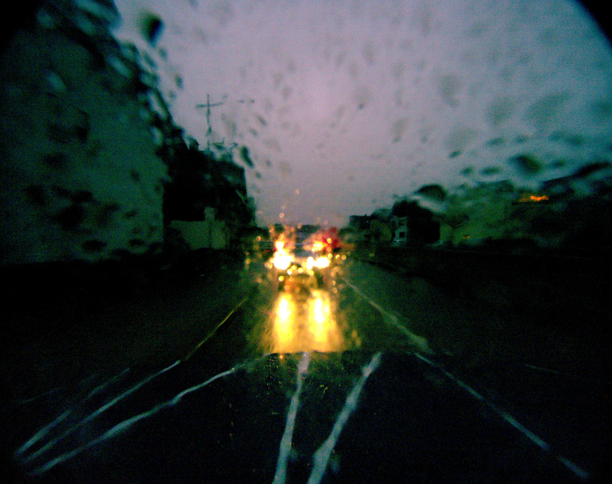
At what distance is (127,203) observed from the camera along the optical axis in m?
9.33

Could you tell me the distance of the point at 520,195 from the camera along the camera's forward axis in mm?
24946

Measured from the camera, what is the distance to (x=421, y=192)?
155 ft

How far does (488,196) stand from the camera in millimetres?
26512

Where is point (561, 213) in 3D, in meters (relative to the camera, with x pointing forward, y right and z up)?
(23.96, 28.30, 3.49)

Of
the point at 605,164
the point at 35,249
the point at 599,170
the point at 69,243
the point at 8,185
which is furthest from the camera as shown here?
the point at 599,170

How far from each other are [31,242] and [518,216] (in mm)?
36659

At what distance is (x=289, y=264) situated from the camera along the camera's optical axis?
798cm

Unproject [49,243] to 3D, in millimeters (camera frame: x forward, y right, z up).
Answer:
(6565, -7868, 34)

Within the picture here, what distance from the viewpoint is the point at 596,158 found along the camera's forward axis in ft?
65.4

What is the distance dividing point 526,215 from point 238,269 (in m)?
30.7

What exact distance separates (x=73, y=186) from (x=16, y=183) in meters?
1.42

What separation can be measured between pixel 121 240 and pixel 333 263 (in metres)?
12.3

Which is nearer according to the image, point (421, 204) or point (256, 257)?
point (256, 257)

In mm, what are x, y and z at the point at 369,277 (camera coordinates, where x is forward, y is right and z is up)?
(9828, 2839, -1515)

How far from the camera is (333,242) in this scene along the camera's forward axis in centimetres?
1869

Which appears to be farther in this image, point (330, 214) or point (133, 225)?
point (330, 214)

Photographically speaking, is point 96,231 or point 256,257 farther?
point 256,257

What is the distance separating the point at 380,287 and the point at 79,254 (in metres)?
10.5

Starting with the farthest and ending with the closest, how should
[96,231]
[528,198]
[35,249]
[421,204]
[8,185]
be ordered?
[421,204] > [528,198] > [96,231] > [35,249] > [8,185]

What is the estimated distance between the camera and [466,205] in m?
29.7

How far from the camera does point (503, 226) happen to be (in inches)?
978

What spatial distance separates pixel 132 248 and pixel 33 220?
3.48 metres
